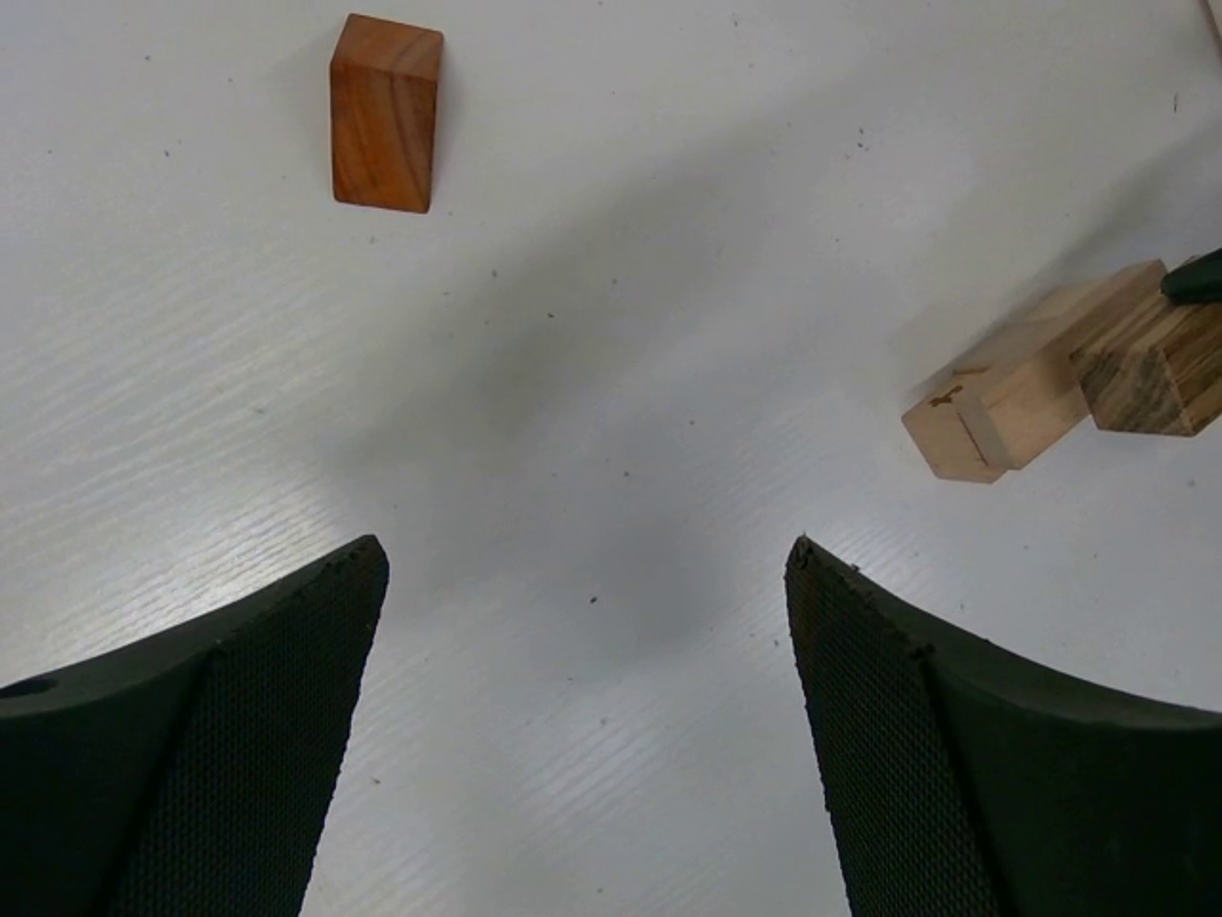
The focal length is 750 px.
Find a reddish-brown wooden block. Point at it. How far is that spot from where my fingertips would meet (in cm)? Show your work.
Where the fingertips would meet: at (580, 549), depth ≈ 14.9 cm
Reddish-brown wooden block: at (388, 62), depth ≈ 21.4 cm
Forward = object depth - fingertip depth = 21.4 - 14.9 = 6.5 cm
Right of the fingertips ≈ -5.8 cm
Down from the fingertips ≈ -13.3 cm
Total distance = √(forward² + right² + down²) = √(6.5² + (-5.8)² + (-13.3)²) = 15.9 cm
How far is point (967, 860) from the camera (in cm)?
7.4
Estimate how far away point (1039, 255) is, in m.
0.299
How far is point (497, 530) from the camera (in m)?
0.252
